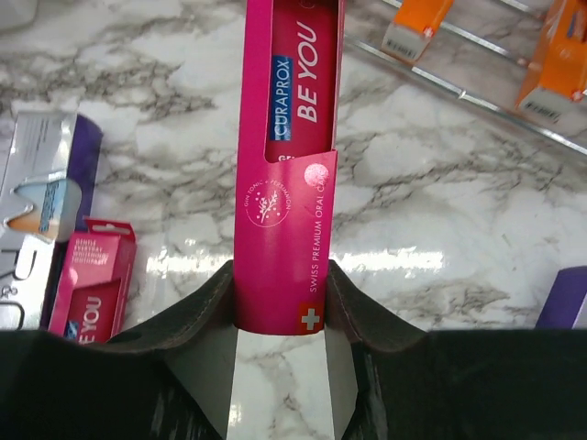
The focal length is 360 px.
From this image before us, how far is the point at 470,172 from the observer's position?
0.331m

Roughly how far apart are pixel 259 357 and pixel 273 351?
1.3 centimetres

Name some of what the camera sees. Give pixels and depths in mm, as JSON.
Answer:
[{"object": "magenta-pink toothpaste carton", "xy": [286, 165], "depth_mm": 121}]

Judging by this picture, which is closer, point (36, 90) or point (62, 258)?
point (62, 258)

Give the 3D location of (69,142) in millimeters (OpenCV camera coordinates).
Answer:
(-176, -62, 276)

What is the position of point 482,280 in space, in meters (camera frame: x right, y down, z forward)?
(0.161, 0.051, 0.309)

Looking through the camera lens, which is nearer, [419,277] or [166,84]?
[419,277]

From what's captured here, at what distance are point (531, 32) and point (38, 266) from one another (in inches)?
19.64

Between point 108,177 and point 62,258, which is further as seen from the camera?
point 108,177

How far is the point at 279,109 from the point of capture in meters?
0.123

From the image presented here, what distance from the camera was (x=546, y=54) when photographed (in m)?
0.293

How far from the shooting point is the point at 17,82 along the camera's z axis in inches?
12.92

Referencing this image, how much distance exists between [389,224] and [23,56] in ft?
1.225

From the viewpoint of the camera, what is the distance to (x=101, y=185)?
311 mm

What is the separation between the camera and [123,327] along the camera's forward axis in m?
0.285

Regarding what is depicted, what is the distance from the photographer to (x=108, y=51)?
340 millimetres

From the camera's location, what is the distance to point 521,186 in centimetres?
33.0

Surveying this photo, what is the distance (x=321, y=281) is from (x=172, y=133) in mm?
254
